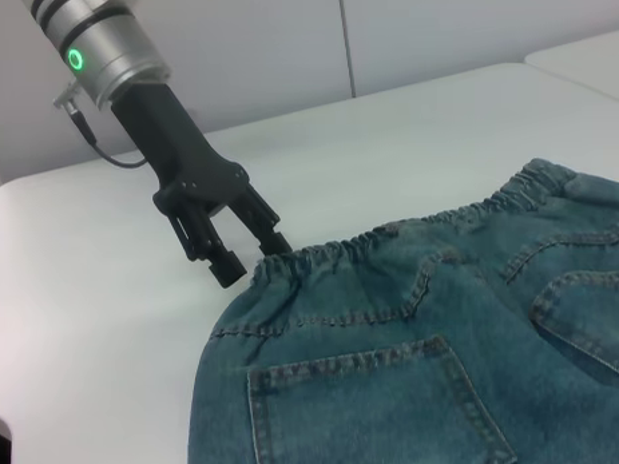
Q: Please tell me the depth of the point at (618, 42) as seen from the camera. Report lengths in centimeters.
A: 90.5 cm.
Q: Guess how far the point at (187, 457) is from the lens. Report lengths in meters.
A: 0.413 m.
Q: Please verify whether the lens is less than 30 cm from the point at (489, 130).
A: No.
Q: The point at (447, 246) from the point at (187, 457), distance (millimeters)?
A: 225 mm.
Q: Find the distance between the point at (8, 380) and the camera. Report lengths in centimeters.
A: 50.6 cm.
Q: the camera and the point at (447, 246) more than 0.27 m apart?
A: Yes.
